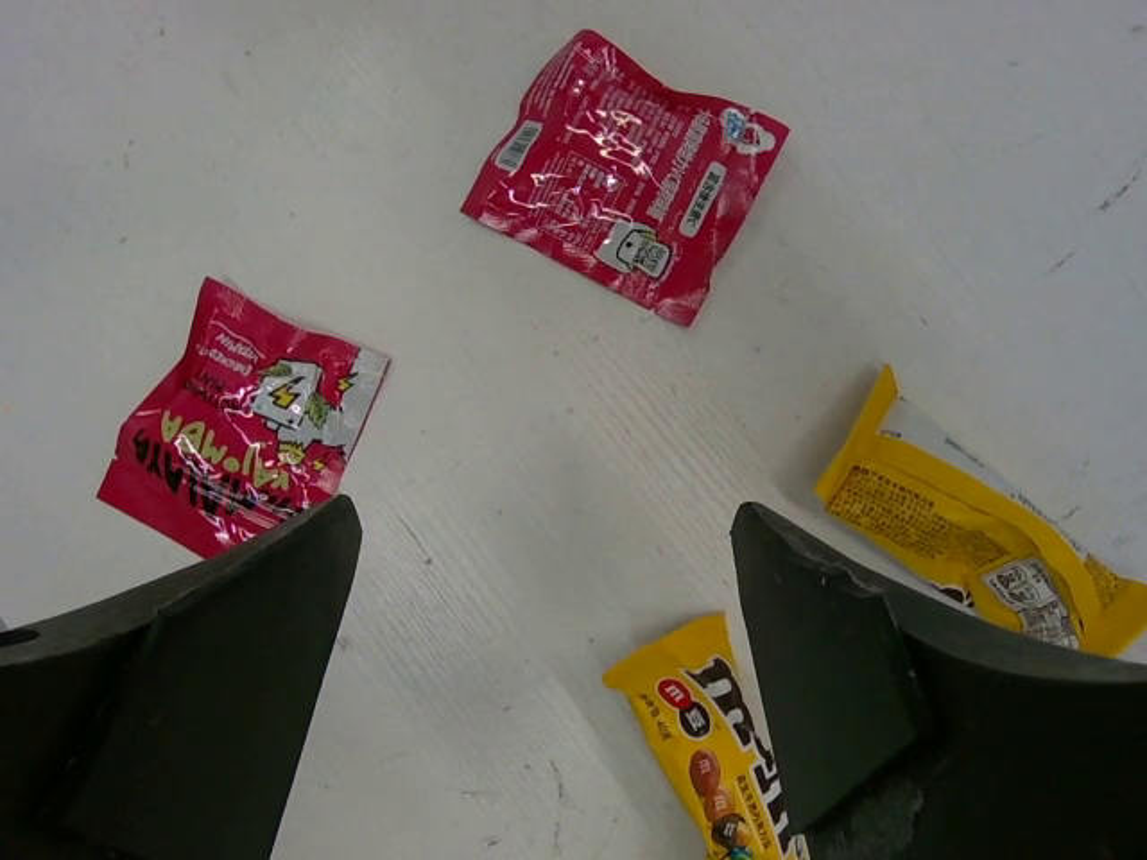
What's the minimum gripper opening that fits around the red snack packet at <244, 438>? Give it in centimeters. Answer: ~8.2 cm
